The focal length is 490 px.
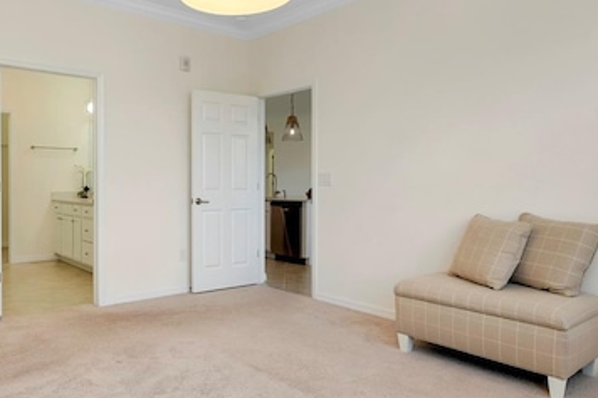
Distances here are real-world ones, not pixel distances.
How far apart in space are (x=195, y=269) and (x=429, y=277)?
2345mm

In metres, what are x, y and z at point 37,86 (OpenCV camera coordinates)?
(-3.80, -1.64, 6.63)

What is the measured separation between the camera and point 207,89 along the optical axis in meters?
4.93

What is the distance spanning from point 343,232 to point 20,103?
5102 mm

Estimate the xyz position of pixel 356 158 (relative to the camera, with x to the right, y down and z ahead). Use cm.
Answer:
(47, -35, 431)

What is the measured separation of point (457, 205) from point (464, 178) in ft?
0.64

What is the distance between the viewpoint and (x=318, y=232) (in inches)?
181

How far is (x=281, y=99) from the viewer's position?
313 inches

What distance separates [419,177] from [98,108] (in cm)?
274

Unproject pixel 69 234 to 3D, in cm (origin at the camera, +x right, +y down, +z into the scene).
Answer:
(-307, 47, 617)

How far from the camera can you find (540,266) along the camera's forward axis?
3010mm

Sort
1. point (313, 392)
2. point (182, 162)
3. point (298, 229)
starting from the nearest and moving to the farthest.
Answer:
point (313, 392) → point (182, 162) → point (298, 229)

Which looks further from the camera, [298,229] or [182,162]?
[298,229]

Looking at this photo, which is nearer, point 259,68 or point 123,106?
point 123,106

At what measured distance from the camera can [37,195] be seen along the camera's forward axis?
21.7ft

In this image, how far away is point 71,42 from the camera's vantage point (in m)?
3.93

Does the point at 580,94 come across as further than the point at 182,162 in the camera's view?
No

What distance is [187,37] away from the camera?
4777 mm

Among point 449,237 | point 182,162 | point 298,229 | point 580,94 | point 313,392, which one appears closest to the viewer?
point 313,392

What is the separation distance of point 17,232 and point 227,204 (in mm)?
3546

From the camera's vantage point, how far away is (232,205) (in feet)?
16.5

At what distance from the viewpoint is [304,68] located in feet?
15.6

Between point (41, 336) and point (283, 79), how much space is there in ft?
10.6
